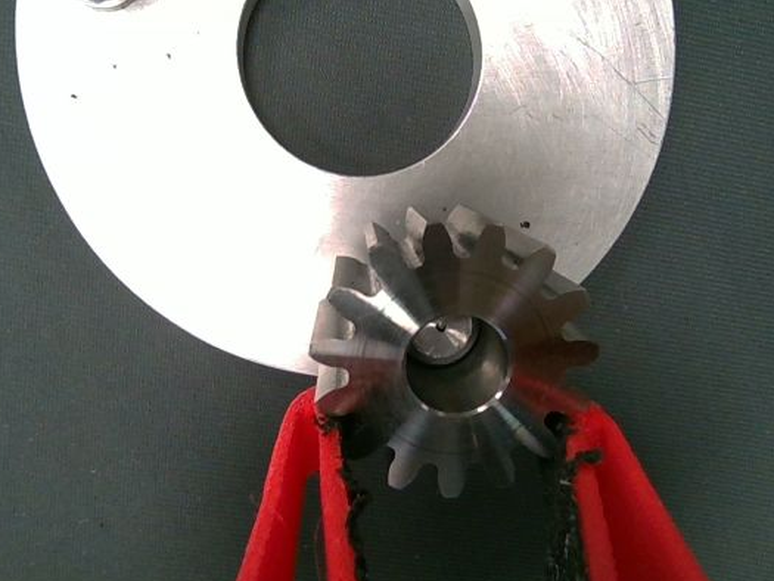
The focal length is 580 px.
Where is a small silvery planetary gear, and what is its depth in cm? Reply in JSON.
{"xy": [441, 345], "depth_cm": 9.0}
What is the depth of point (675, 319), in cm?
13.5
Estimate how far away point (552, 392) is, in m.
0.085
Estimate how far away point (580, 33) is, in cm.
12.0
